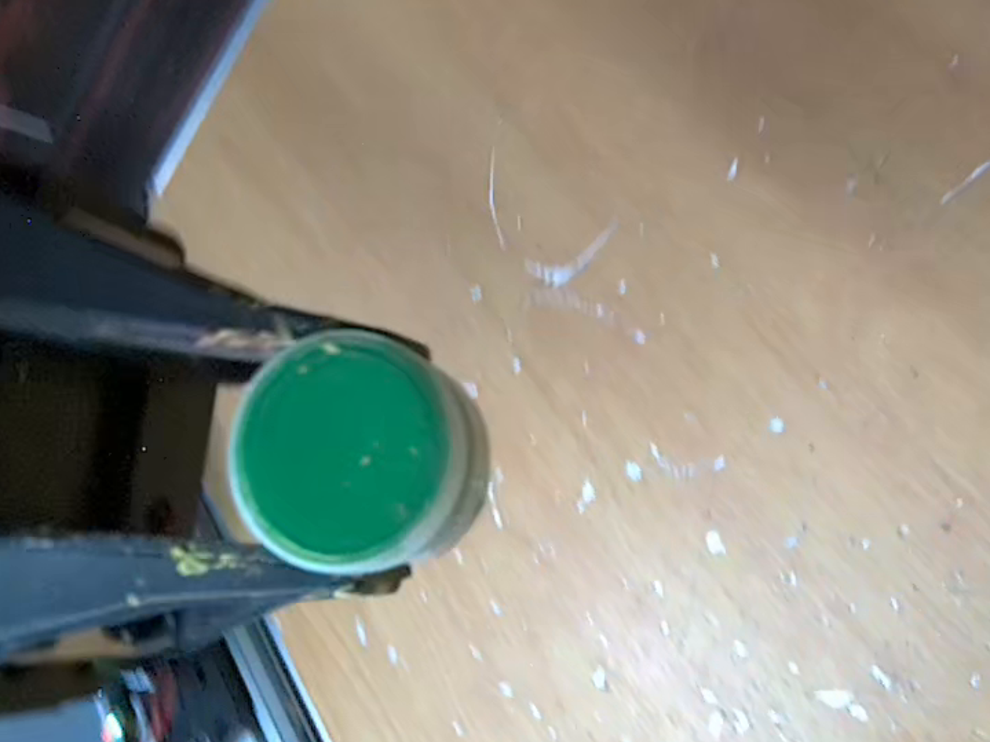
Q: Looking at the picture, what's the actual width of the green lid? Roughly is fine.
A: It's about 30 mm across.
Q: Give the depth of the green lid relative to the camera. Roughly is fine.
A: Its depth is about 127 mm.
